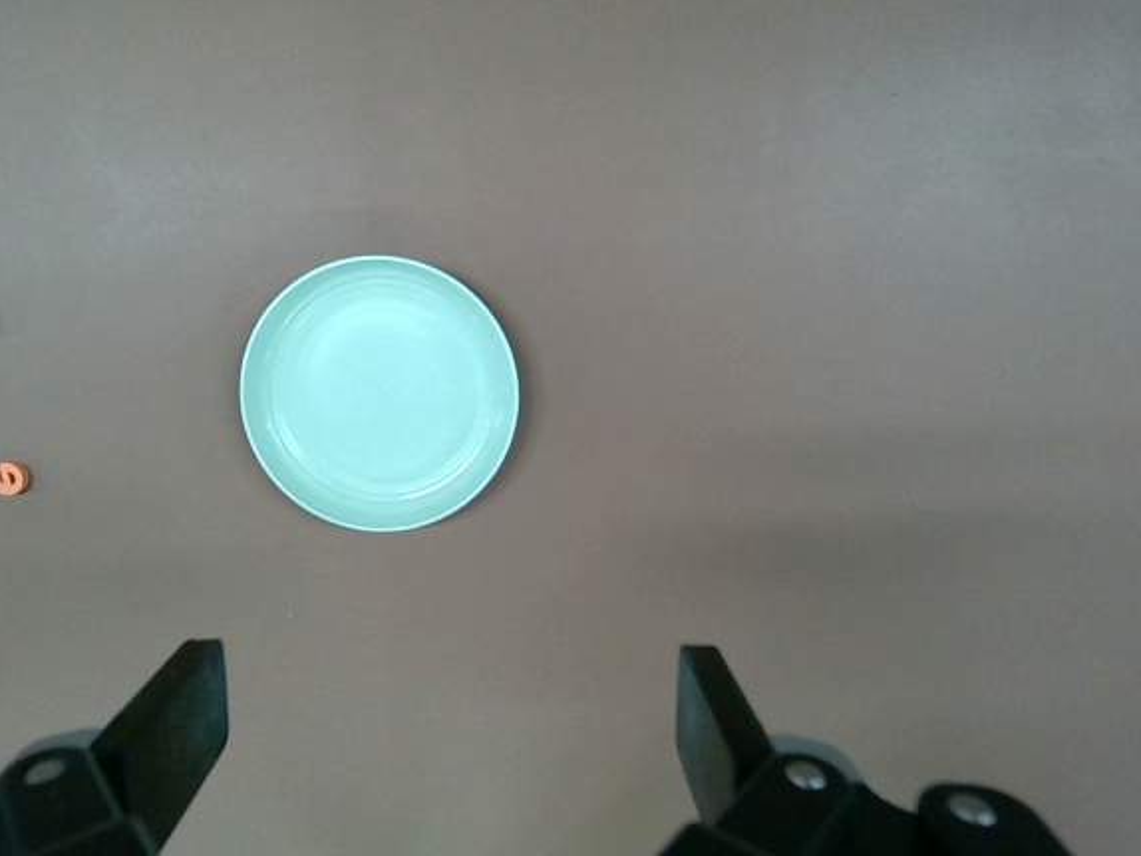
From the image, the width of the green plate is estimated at twenty centimetres.
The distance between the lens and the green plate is fifty-seven centimetres.
